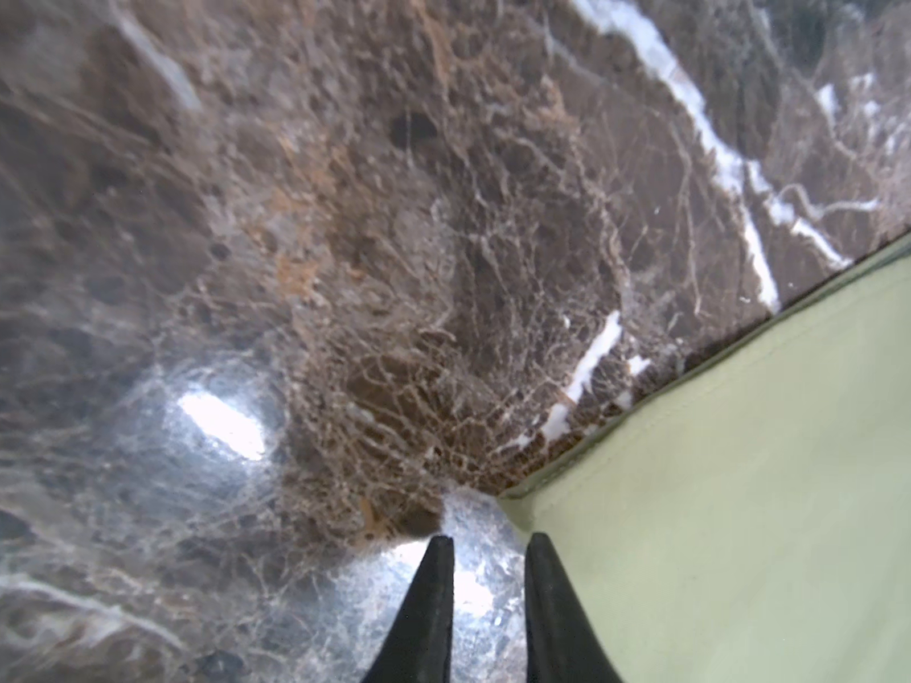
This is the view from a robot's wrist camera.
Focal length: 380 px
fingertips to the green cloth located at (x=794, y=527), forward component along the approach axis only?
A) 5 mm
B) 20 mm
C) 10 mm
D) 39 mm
D) 39 mm
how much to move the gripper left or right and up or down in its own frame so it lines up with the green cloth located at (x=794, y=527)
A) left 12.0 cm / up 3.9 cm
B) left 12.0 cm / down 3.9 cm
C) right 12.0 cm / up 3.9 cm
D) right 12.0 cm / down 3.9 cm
D) right 12.0 cm / down 3.9 cm
